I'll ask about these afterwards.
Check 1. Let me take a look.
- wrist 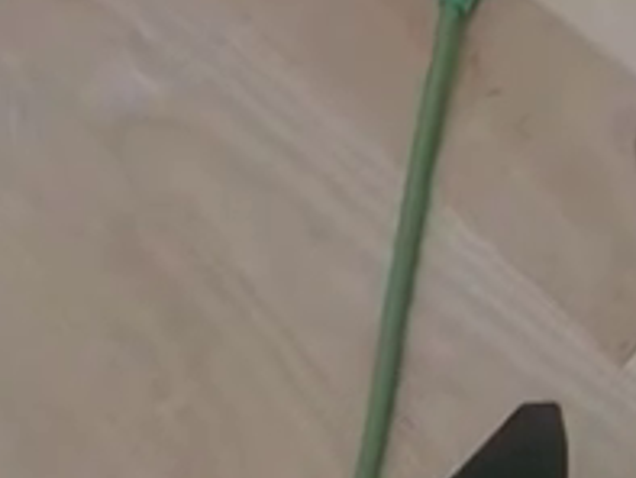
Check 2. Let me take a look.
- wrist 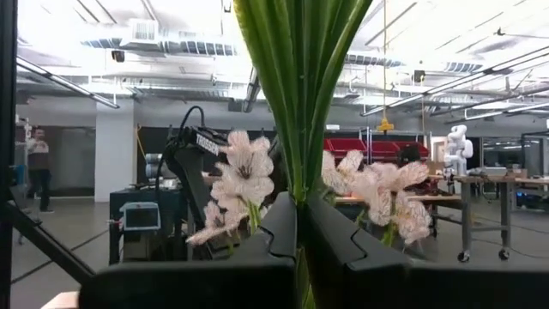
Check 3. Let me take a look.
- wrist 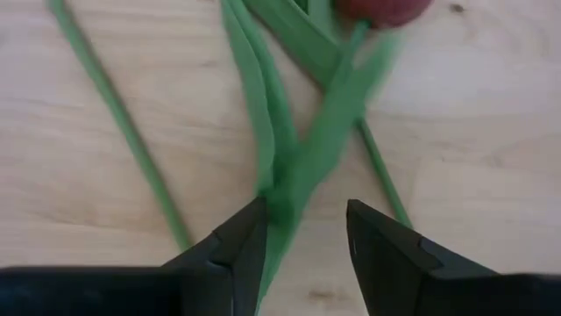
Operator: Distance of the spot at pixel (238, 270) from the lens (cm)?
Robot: Around 6.1 cm
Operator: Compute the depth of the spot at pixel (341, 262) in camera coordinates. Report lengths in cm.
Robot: Around 12.6 cm
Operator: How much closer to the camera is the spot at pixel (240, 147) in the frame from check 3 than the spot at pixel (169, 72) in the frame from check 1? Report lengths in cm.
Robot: 16.2 cm
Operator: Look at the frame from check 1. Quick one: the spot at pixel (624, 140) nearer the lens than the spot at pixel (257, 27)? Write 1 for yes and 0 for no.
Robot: 1
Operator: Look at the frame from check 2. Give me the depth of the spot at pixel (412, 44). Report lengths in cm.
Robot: Around 407.9 cm
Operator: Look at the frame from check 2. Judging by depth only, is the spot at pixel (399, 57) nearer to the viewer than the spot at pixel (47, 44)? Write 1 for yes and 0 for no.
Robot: 0
